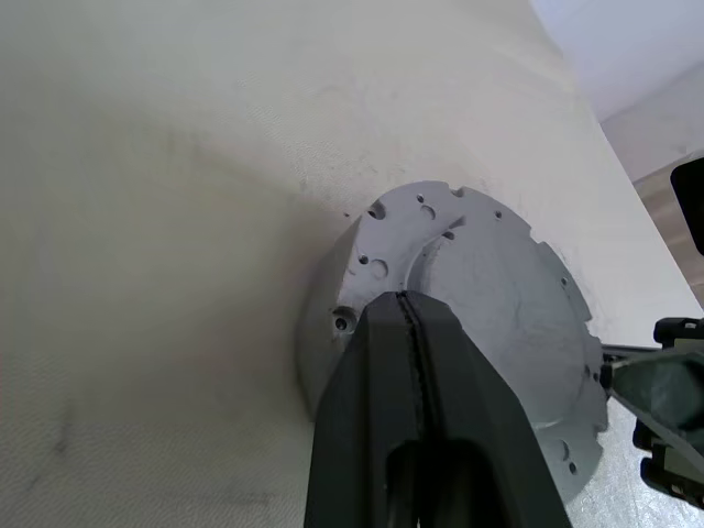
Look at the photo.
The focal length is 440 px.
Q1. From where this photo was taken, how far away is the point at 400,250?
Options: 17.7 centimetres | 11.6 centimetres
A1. 11.6 centimetres

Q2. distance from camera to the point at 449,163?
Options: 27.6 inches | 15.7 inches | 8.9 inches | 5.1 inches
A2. 8.9 inches

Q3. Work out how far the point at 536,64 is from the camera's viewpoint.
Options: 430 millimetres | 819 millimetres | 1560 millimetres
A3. 430 millimetres

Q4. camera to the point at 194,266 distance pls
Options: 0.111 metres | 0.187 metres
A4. 0.111 metres

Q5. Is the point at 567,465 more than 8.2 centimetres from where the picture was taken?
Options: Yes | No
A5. Yes

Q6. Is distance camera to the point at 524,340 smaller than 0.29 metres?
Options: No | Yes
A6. Yes

